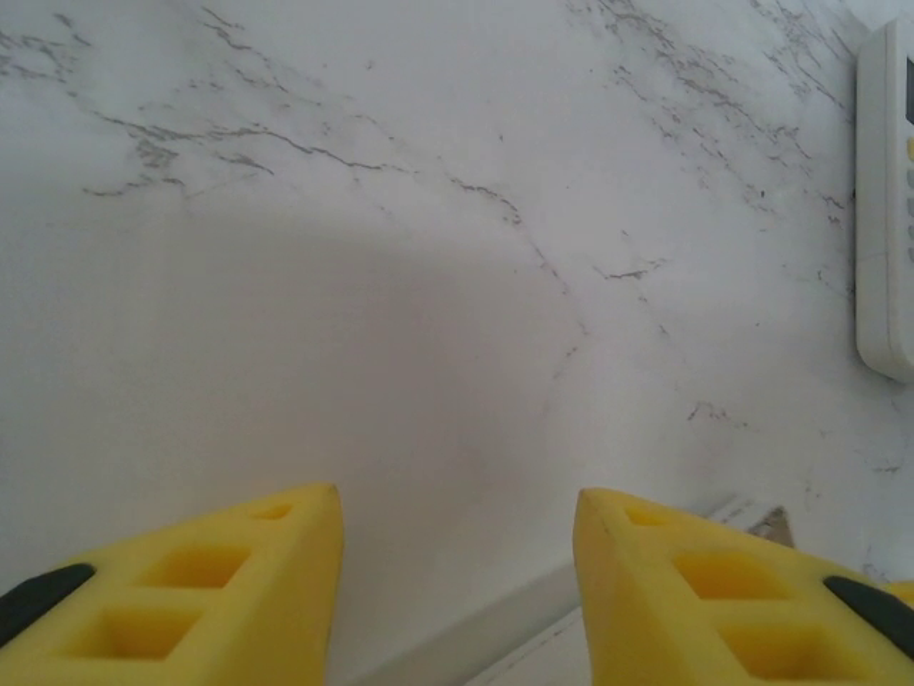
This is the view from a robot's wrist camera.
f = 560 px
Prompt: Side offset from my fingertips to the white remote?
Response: Right: 0.150 m

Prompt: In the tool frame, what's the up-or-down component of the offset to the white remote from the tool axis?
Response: Up: 0.064 m

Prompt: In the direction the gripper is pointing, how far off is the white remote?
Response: 0.157 m

